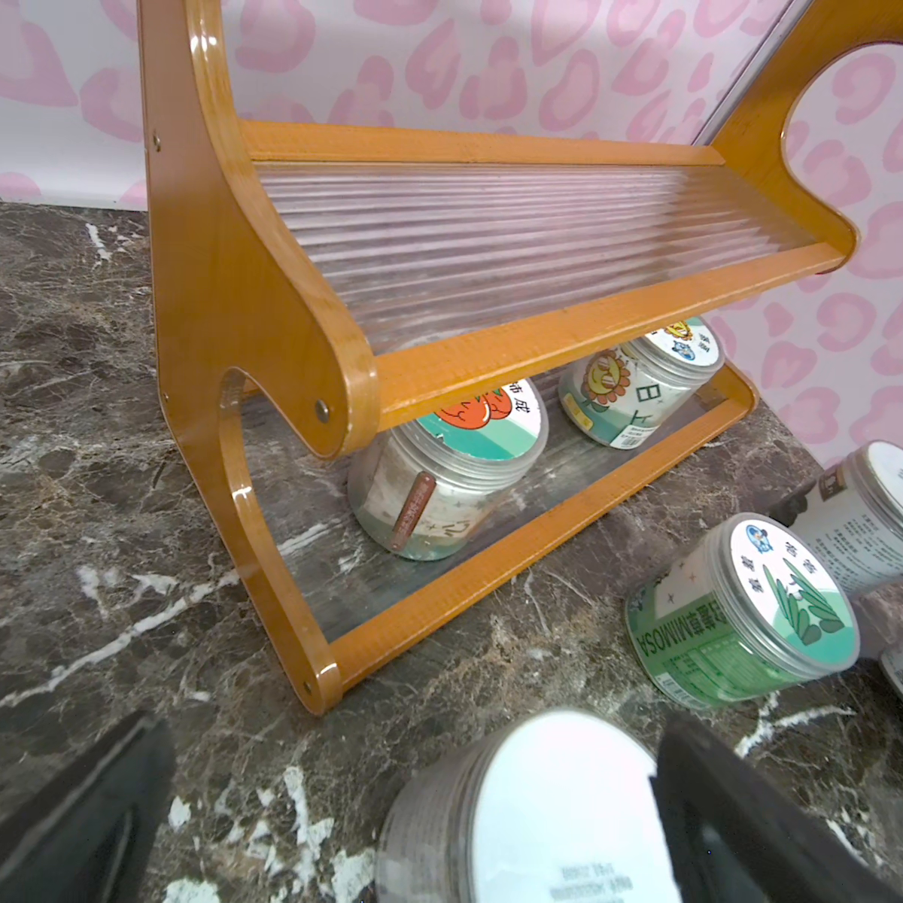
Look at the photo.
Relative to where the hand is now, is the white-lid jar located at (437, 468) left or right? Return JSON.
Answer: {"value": "right"}
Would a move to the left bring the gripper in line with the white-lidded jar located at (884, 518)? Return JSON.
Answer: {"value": false}
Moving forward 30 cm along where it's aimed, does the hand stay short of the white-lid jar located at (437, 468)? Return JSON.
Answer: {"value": false}
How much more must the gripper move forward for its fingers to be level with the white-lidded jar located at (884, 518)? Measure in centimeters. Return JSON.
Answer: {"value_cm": 22}
